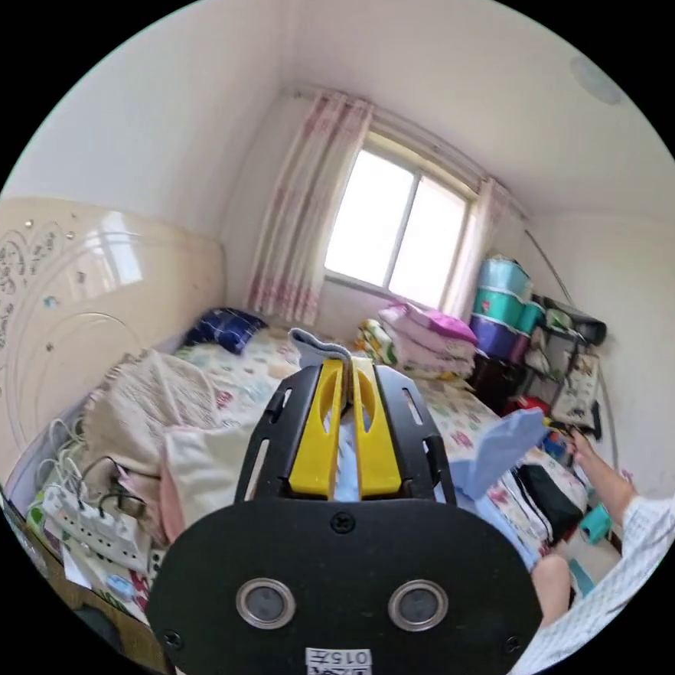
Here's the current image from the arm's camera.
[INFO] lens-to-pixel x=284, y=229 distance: 1.71 meters
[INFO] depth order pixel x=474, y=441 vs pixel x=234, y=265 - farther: pixel x=234, y=265
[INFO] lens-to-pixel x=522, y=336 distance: 1.78 meters
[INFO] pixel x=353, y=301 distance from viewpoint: 2.11 meters
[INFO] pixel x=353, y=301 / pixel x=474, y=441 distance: 1.60 meters
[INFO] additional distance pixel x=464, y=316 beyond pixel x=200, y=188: 0.97 meters
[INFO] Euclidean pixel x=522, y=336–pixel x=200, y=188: 3.19 meters
